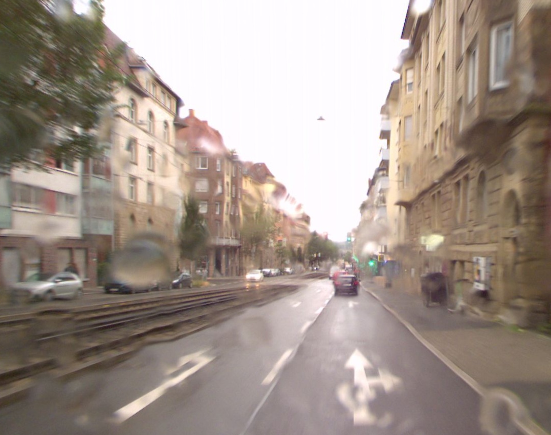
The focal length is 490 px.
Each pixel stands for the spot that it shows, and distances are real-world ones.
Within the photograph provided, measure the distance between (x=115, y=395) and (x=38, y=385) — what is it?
1.07 m

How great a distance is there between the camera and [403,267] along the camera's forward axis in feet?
121

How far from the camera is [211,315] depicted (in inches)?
690

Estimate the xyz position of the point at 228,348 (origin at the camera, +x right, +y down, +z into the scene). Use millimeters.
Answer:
(-879, 2587, 9751)

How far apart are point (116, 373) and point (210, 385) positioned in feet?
5.83

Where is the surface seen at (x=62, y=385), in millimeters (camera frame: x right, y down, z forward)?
(-2831, 2274, 6919)

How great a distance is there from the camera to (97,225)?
3739cm

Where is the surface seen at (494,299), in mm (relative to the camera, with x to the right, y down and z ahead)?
(6390, 2353, 13406)

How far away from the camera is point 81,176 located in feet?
121

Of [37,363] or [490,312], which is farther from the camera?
[490,312]

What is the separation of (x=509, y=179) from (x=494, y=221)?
156cm

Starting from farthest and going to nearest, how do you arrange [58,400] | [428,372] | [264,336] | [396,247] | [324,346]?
1. [396,247]
2. [264,336]
3. [324,346]
4. [428,372]
5. [58,400]

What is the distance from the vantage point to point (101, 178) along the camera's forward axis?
3817 centimetres

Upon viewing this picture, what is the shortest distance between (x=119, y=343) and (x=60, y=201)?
87.2ft

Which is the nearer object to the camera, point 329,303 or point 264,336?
point 264,336

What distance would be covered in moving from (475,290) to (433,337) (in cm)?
658

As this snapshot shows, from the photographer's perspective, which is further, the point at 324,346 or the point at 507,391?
the point at 324,346

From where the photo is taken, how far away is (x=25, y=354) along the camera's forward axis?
9.57 meters

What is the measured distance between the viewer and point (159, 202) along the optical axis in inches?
2001

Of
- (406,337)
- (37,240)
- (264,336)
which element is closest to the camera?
(406,337)

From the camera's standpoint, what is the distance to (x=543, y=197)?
36.9 feet

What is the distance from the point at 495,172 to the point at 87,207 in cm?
3583

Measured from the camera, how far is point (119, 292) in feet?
110
